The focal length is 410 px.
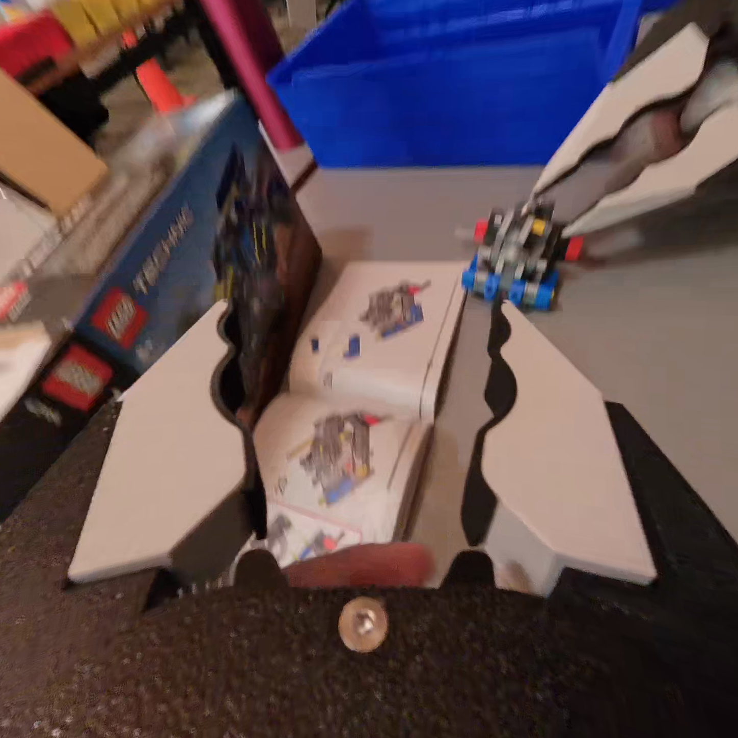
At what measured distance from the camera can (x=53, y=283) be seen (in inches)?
6.93

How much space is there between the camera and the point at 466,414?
24.3cm

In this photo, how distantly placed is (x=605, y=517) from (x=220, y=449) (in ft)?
0.22

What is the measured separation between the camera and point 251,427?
0.26m

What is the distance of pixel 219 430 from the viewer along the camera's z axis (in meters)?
0.08

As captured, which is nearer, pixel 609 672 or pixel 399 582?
pixel 609 672

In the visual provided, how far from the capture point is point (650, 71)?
204 millimetres

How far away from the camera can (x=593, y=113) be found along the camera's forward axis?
8.58 inches

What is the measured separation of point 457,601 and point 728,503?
0.646ft

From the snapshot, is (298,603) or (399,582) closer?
(298,603)

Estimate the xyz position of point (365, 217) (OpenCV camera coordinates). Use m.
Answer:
(-0.004, -0.142, 0.376)

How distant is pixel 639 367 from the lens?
0.23 meters

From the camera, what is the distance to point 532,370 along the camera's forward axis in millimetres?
100

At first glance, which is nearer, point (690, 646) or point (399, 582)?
point (690, 646)

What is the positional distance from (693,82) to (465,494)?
250 mm

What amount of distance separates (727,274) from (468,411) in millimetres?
173

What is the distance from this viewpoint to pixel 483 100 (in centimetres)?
30.9

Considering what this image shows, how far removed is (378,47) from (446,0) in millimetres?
99

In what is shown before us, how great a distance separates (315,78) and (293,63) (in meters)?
0.07

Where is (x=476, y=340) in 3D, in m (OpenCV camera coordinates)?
(0.070, -0.019, 0.268)

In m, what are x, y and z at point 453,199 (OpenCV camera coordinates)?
(0.073, -0.150, 0.354)
